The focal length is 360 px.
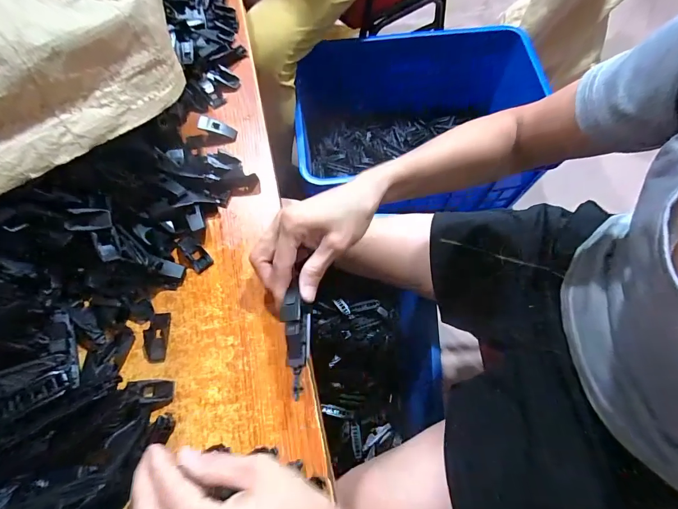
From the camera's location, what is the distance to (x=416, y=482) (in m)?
0.415

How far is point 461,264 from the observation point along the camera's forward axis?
50.7 cm

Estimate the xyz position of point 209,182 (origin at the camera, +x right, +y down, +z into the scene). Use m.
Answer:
(-0.135, -0.074, 0.369)

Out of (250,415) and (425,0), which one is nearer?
(250,415)

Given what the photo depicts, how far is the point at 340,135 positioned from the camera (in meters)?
1.029

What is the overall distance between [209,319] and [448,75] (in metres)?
0.959

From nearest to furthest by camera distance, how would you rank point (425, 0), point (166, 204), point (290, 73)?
point (166, 204) → point (290, 73) → point (425, 0)

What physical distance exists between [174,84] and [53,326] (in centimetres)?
25.0

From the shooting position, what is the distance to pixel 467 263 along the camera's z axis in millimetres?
504

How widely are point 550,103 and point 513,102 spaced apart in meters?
0.842

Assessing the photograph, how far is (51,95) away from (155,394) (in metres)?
0.250

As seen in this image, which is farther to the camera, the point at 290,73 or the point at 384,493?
the point at 290,73

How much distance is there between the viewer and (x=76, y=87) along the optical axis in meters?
0.283

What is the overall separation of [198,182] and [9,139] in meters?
0.144

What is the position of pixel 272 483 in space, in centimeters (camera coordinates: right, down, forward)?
(-3.9, 13.4, 20.8)

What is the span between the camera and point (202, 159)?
1.242 feet

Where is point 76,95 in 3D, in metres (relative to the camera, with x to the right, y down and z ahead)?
(-0.211, -0.128, 0.285)

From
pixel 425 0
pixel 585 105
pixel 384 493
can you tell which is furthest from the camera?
pixel 425 0

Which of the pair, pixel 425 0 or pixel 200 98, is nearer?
pixel 200 98

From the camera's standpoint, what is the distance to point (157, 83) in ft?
1.101

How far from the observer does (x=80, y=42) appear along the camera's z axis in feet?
0.880

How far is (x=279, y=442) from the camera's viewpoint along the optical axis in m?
0.290

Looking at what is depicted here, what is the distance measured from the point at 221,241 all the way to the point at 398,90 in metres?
0.831
